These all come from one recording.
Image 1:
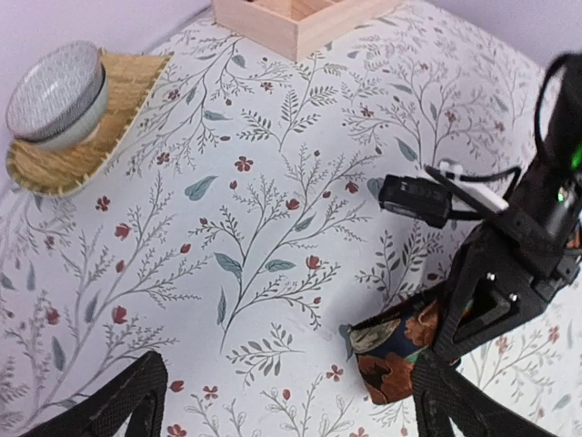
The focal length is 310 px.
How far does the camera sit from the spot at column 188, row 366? 20.6 centimetres
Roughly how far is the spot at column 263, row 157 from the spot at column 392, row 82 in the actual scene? 18.9 centimetres
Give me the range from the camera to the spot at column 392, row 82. 33.6 centimetres
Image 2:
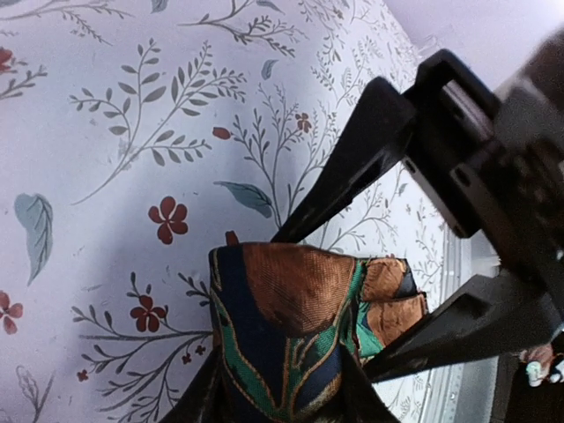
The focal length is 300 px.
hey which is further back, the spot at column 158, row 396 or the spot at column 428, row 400 The spot at column 428, row 400
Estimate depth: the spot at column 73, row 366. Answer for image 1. 19.6 centimetres
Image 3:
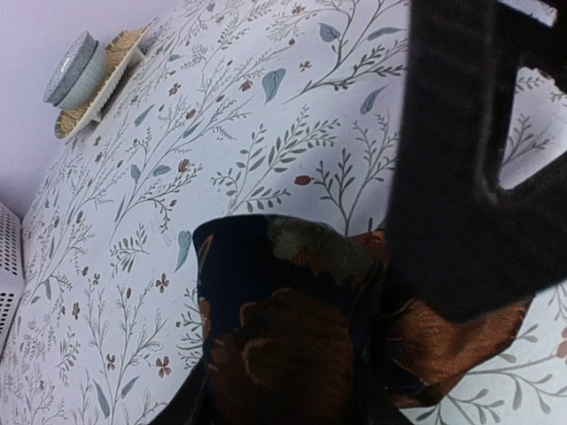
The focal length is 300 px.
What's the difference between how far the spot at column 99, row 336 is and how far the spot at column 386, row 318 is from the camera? 10.1 centimetres
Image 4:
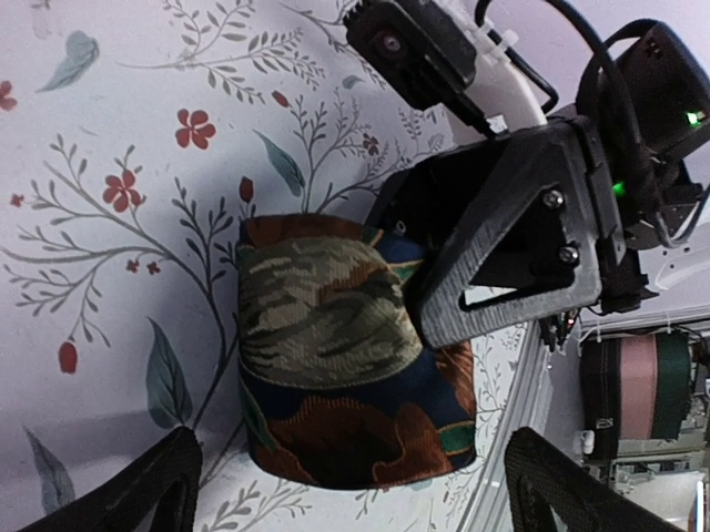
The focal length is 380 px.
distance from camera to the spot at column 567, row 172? 11.0 centimetres
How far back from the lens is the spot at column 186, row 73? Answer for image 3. 27.7 centimetres
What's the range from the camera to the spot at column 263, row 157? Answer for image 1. 28.4 centimetres
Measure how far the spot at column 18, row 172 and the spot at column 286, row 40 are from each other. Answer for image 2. 17.9 centimetres
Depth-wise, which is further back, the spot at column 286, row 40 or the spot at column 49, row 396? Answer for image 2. The spot at column 286, row 40
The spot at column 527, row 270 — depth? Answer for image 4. 15.3 centimetres
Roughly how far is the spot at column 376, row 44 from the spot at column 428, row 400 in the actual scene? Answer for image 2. 40.2 centimetres
